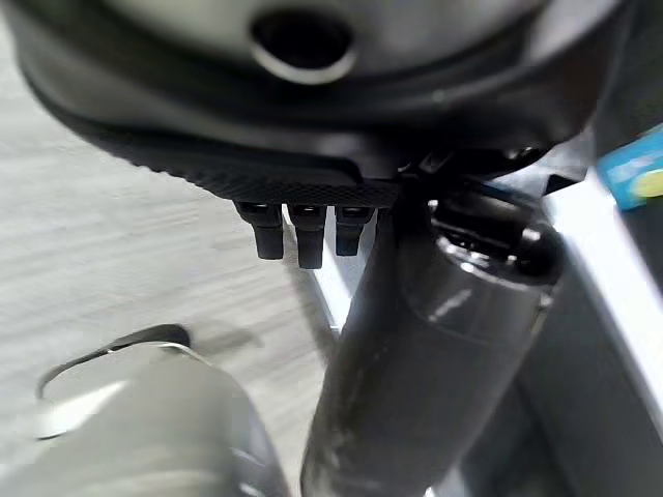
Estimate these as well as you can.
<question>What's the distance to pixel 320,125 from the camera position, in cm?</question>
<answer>5.3</answer>
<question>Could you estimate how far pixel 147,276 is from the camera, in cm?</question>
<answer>53.6</answer>
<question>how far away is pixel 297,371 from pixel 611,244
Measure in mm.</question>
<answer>519</answer>
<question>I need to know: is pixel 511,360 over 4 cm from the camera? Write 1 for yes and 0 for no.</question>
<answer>1</answer>
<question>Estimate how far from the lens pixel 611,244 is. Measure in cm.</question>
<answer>28.6</answer>
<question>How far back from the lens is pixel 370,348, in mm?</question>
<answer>81</answer>
